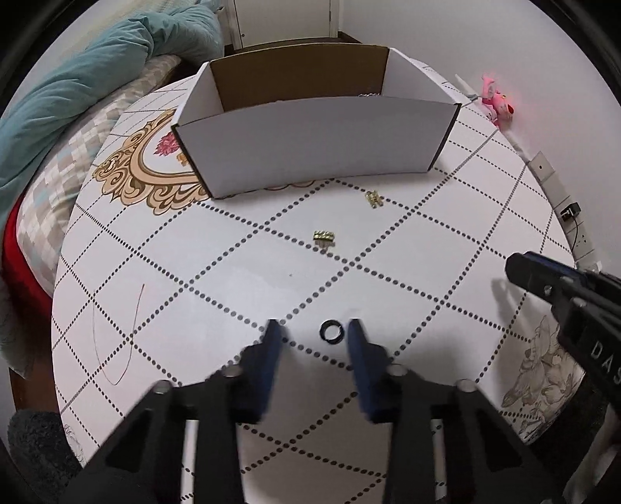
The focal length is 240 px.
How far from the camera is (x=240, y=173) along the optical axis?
146mm

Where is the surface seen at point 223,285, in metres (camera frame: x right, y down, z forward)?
(-0.055, 0.014, 0.139)

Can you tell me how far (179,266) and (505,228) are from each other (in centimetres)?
25.8

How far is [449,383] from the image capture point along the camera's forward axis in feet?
0.374

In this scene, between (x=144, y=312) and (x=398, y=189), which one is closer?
(x=144, y=312)

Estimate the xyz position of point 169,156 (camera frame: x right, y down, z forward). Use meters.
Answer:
(-0.143, -0.107, 0.188)

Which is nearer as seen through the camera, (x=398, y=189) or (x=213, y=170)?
(x=213, y=170)

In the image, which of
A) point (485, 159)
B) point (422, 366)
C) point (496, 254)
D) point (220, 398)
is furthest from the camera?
point (485, 159)

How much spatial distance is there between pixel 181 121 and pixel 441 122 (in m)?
0.162

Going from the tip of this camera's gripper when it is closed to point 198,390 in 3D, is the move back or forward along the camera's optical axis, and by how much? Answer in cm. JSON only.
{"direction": "back", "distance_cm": 6.0}

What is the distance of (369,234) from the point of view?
15.1 centimetres

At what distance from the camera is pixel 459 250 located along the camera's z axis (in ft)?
0.479

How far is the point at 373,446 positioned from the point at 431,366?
0.058 meters

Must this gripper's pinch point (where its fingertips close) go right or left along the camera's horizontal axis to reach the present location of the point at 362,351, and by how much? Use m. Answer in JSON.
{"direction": "right", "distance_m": 0.020}

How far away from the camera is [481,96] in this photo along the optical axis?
0.497m

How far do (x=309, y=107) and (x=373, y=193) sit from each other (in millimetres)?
79

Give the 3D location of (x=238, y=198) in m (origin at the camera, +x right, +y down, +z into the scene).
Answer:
(-0.054, -0.047, 0.163)

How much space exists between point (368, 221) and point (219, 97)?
189 mm

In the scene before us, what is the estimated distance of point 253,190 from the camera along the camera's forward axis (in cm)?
16.5

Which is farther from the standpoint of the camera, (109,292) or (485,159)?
(485,159)

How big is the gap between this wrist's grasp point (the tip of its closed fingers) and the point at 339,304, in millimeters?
20

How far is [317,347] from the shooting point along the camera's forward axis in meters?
0.125

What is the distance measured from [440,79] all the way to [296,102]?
1.139 feet

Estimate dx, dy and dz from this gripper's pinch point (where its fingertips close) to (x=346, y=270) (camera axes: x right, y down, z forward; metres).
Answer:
(0.021, -0.031, 0.011)

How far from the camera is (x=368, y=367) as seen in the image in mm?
82

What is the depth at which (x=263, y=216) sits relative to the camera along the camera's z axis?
6.19 inches

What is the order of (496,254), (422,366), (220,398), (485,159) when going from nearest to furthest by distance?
(220,398), (422,366), (496,254), (485,159)
